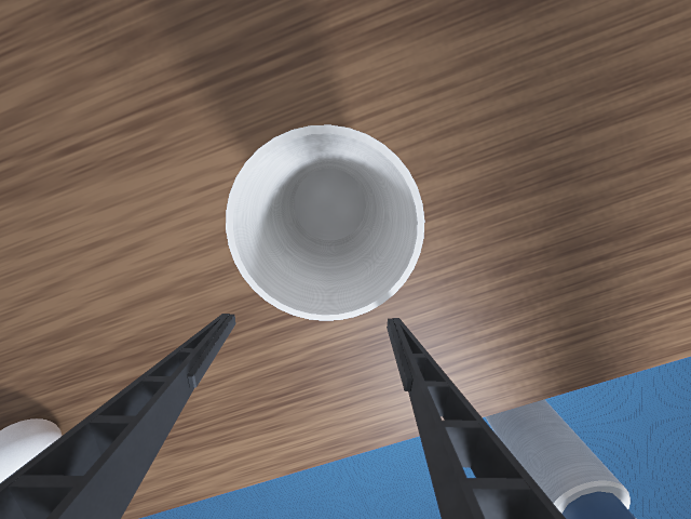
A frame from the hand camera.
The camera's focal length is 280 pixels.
To aim the arm at the cup, jog it 0.2 centimeters to the right and 2.4 centimeters up.
The TCP reaches the bulb after a tool-frame translation of 24.9 centimeters to the left, 15.1 centimeters down and 5.7 centimeters forward.
Getting the fingertips onto the surface at (365, 449) requires moving 3.8 centimeters to the right, 21.5 centimeters down and 9.2 centimeters forward.
